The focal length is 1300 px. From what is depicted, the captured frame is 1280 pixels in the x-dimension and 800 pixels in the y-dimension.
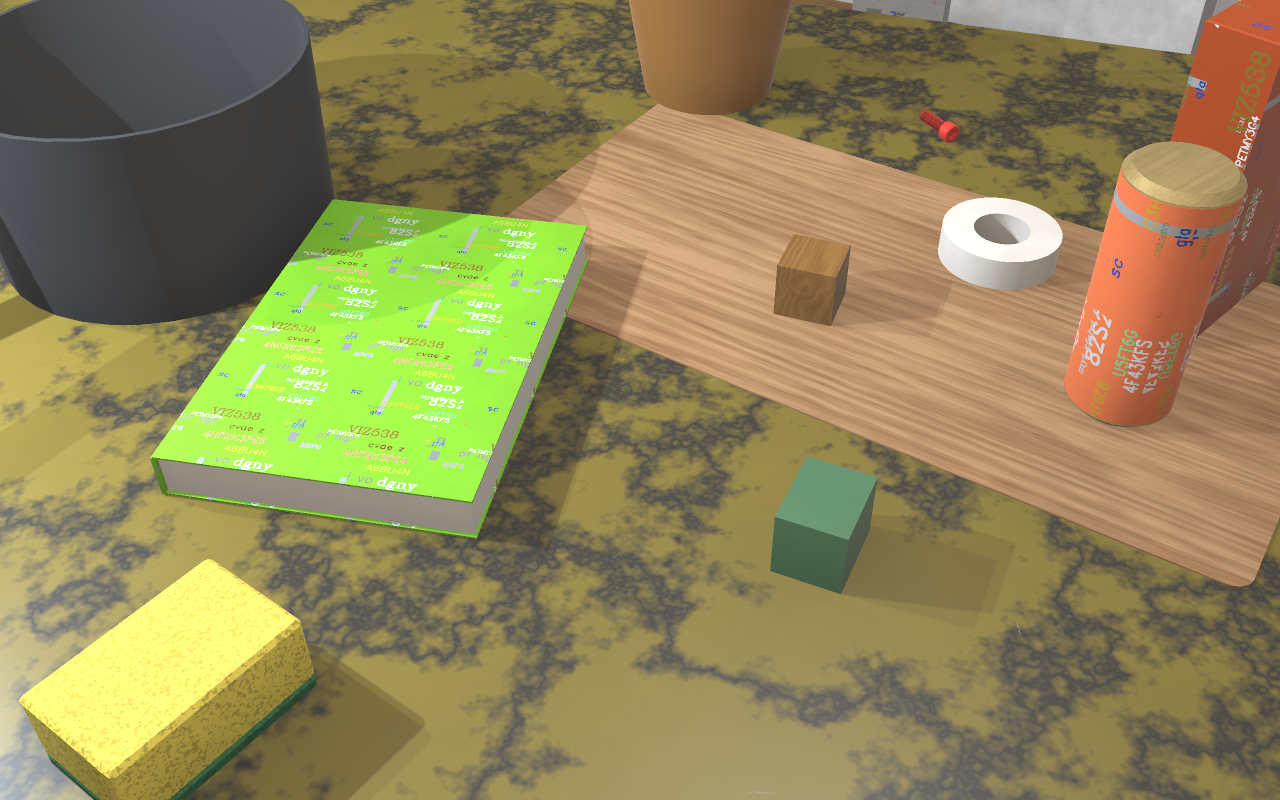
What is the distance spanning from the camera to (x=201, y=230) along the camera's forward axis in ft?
2.26

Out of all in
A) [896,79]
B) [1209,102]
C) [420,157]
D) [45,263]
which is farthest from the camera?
[896,79]

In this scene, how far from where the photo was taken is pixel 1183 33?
2.84 metres

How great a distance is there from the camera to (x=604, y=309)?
721 millimetres

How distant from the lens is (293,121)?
708mm

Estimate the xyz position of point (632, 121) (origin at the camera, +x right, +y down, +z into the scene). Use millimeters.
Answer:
(-5, -189, 884)

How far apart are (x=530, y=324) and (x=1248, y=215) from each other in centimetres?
36.9

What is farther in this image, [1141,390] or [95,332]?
[95,332]

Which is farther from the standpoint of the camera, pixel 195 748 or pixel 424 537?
pixel 424 537

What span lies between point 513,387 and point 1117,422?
0.973 feet

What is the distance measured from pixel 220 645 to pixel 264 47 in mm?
439

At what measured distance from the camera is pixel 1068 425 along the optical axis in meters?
0.65

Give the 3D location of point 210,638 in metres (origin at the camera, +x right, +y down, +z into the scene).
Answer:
(-0.164, 0.091, 0.497)

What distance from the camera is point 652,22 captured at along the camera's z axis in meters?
0.85

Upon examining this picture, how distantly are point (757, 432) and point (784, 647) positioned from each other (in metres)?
0.13

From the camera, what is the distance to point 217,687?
48.0 cm

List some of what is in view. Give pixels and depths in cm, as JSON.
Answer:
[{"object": "can", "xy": [1152, 281], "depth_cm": 58.5}, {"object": "block", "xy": [823, 524], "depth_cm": 54.9}]

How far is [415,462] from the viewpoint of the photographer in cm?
59.3
